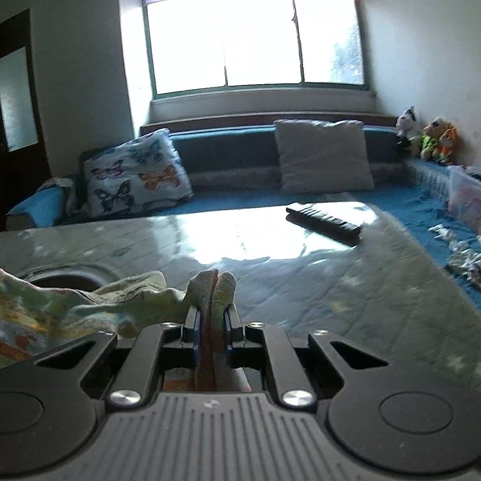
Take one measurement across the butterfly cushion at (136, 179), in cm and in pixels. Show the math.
Actual size ~ 63.2 cm
Opposite edges: (85, 199), (181, 162)
Size in the image = sqrt((181 - 85)**2 + (199 - 162)**2) = 103 px
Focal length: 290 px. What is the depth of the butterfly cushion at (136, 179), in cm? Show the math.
Distance = focal length * actual size / size in the image = 290 * 63.2 / 103 = 177.9 cm
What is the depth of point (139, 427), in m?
0.047
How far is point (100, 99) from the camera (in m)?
1.871
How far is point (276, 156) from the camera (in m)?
1.842
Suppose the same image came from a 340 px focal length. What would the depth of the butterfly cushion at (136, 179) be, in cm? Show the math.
Distance = focal length * actual size / size in the image = 340 * 63.2 / 103 = 208.6 cm
